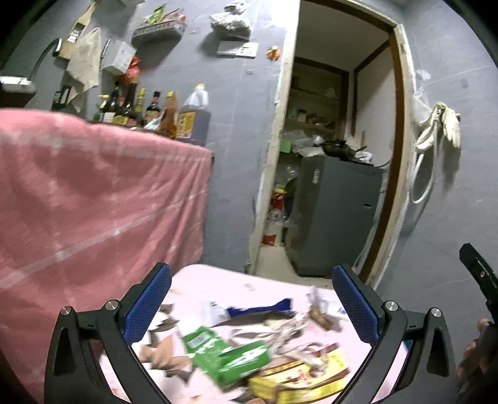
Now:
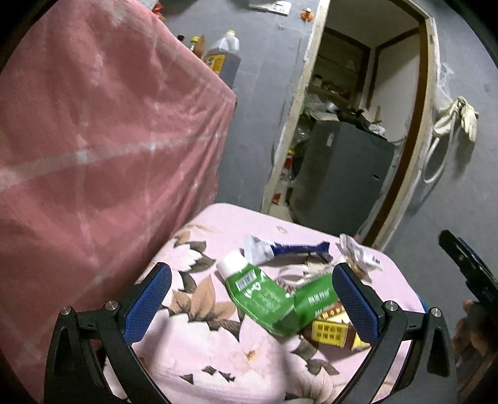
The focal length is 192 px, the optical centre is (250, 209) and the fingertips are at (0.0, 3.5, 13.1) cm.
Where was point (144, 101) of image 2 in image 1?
[101, 198]
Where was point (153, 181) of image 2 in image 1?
[123, 257]
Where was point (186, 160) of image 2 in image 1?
[157, 230]
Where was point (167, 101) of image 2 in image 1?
[124, 189]
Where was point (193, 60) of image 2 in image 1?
[142, 143]
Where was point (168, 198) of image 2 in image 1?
[142, 266]
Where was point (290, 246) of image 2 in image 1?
[245, 308]
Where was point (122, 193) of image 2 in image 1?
[97, 272]
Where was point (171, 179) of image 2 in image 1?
[141, 251]
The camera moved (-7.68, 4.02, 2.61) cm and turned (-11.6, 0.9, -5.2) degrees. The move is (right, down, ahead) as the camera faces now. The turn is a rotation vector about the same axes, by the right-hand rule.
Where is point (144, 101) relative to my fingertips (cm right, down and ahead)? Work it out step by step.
In image 1: (101, 198)
Lens distortion: too large to triangulate
Estimated depth ≈ 14.1 cm
Right of the camera ≈ -10.1 cm
Down from the camera ≈ -10.4 cm
Offset = (right, down, depth) - fingertips = (-10.1, -10.4, 14.1) - (0.0, 3.5, 13.1) = (-10.1, -13.9, 1.0) cm
Is that point where the fingertips would close? no
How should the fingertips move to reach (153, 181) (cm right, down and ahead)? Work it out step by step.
In image 1: (123, 257)
Lens distortion: too large to triangulate
Estimated depth ≈ 21.1 cm
Right of the camera ≈ -11.9 cm
Down from the camera ≈ -3.5 cm
Offset = (right, down, depth) - fingertips = (-11.9, -3.5, 21.1) - (0.0, 3.5, 13.1) = (-11.9, -7.0, 8.0) cm
Is that point where the fingertips would close? no
